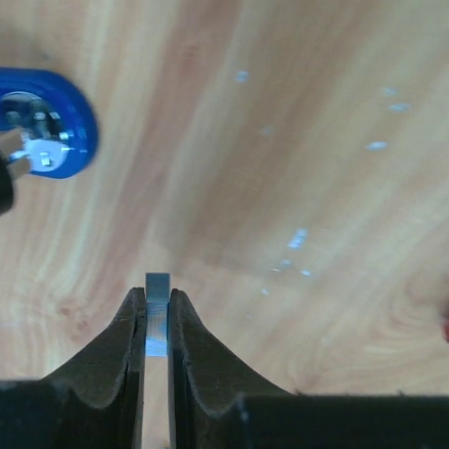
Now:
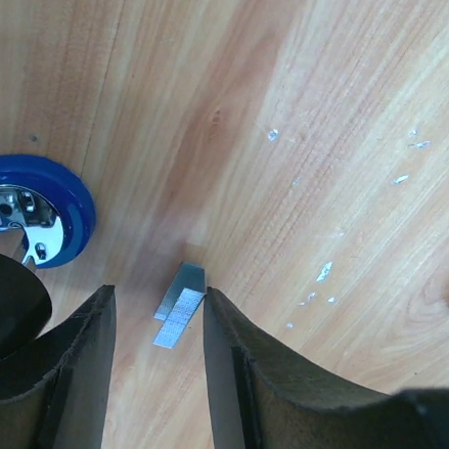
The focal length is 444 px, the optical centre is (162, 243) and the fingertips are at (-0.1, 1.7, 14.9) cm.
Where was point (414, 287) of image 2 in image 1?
[398, 280]
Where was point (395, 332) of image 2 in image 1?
[378, 330]
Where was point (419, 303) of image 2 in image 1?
[405, 301]
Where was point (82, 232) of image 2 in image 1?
[83, 150]
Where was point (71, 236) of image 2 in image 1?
[73, 152]
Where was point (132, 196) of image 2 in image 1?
[121, 122]
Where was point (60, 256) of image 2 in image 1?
[64, 168]
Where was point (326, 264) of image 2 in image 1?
[299, 230]
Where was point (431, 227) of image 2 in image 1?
[413, 210]
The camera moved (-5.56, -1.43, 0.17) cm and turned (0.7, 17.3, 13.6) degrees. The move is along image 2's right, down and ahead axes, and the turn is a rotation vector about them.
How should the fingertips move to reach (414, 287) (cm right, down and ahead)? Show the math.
Match in image 1: (398, 280)
Lens distortion: small
With the camera's turn undone = (398, 280) rotated by (-0.7, -17.3, -13.6) degrees = (249, 245)
Disparity in x = 249 - 414 = -165 px
Pixels from centre = 249 - 162 = 87 px
Depth = (focal length × move right - pixels from centre × move ahead) / disparity = (444 × (-5.56) - 87 × 0.17) / (-165) = (-2468.64 - 14.79) / (-165) = -2483.43 / (-165) = 15.1 cm
Right of the camera = (x - centre x) × depth / focal length = (414 - 162) × 15.1 / 444 = 8.6 cm
Down from the camera = (y - centre y) × depth / focal length = (287 - 243) × 15.1 / 444 = 1.5 cm
From the fingertips = (right, down, depth) - fingertips = (8.6, 1.5, 15.1) - (-0.1, 1.7, 14.9) = (8.7, -0.2, 0.2) cm
Between the fingers? no
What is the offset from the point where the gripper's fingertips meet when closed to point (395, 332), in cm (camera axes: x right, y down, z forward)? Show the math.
Match in image 1: (378, 330)
Lens distortion: small
With the camera's turn undone = (378, 330) rotated by (-0.7, -17.3, -13.6) degrees = (244, 294)
Disparity in x = 244 - 395 = -151 px
Pixels from centre = 244 - 162 = 82 px
Depth = (focal length × move right - pixels from centre × move ahead) / disparity = (444 × (-5.56) - 82 × 0.17) / (-151) = (-2468.64 - 13.94) / (-151) = -2482.58 / (-151) = 16.4 cm
Right of the camera = (x - centre x) × depth / focal length = (395 - 162) × 16.4 / 444 = 8.6 cm
Down from the camera = (y - centre y) × depth / focal length = (332 - 243) × 16.4 / 444 = 3.3 cm
From the fingertips = (right, down, depth) - fingertips = (8.6, 3.3, 16.4) - (-0.1, 1.7, 14.9) = (8.7, 1.6, 1.5) cm
Between the fingers? no
